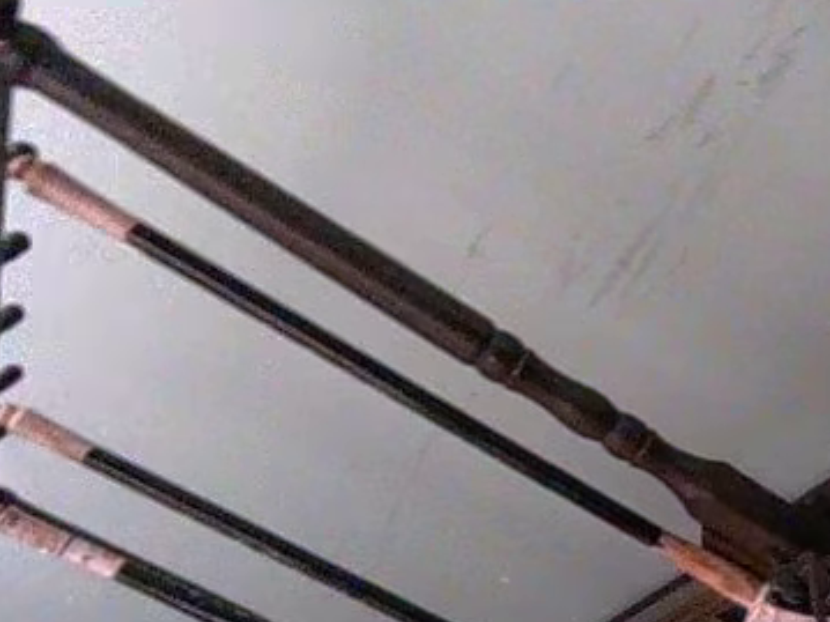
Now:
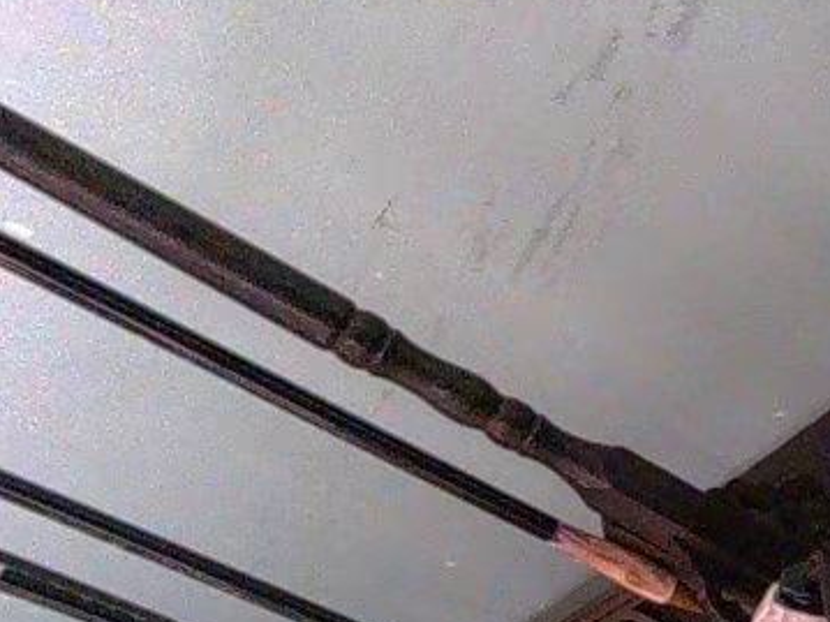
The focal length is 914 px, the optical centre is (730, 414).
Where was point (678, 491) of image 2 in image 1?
[771, 505]
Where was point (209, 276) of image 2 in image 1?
[372, 296]
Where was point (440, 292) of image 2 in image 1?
[523, 316]
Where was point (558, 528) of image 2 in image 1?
[661, 535]
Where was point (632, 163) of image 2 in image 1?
[716, 199]
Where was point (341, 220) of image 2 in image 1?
[435, 247]
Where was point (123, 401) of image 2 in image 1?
[211, 412]
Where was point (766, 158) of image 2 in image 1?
out of view
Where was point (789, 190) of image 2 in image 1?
out of view
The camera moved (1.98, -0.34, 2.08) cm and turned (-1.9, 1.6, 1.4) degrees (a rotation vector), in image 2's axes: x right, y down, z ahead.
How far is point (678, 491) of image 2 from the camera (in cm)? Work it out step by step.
Match in image 1: (771, 505)
Lens distortion: small
Without the rotation = (771, 505) rotated by (1.9, -1.6, -1.4) degrees = (747, 474)
Shift in x = 747 - 678 = 69 px
Pixels from centre = 747 - 730 = 17 px
Depth = (focal length × move right - pixels from centre × move ahead) / shift = (914 × 1.98 - 17 × 2.08) / 69 = (1809.72 - 35.36) / 69 = 1774.36 / 69 = 25.7 cm
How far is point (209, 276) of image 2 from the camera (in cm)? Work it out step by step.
Match in image 1: (372, 296)
Lens distortion: small
Without the rotation = (372, 296) rotated by (1.9, -1.6, -1.4) degrees = (337, 273)
Shift in x = 337 - 209 = 128 px
Pixels from centre = 337 - 730 = -393 px
Depth = (focal length × move right - pixels from centre × move ahead) / shift = (914 × 1.98 - (-393) × 2.08) / 128 = (1809.72 - (-817.44)) / 128 = 2627.16 / 128 = 20.5 cm
